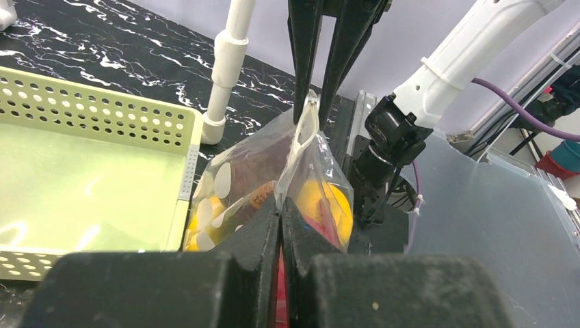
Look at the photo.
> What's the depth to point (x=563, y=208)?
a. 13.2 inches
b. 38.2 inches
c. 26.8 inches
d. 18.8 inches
c
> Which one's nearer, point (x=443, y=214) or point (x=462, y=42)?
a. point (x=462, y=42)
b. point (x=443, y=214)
a
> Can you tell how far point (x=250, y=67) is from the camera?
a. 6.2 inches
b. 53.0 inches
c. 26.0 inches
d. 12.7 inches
c
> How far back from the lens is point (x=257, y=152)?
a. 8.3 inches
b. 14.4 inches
a
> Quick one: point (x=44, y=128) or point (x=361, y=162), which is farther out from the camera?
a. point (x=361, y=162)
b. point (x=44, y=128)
a
